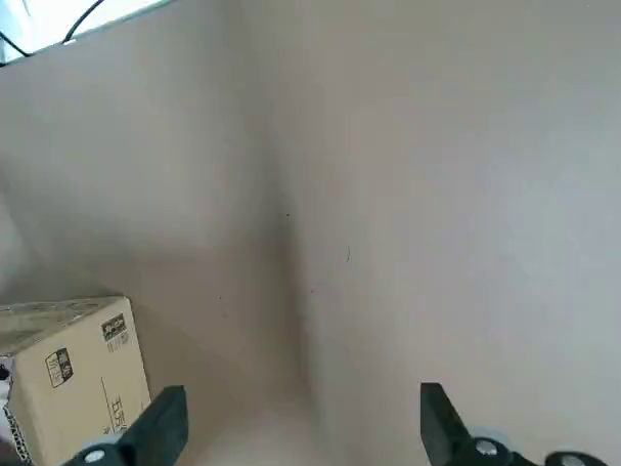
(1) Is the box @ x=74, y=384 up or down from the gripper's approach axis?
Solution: down
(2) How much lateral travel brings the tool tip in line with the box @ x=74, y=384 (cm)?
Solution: left: 29 centimeters
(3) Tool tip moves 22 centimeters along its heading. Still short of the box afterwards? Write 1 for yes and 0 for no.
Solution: 1
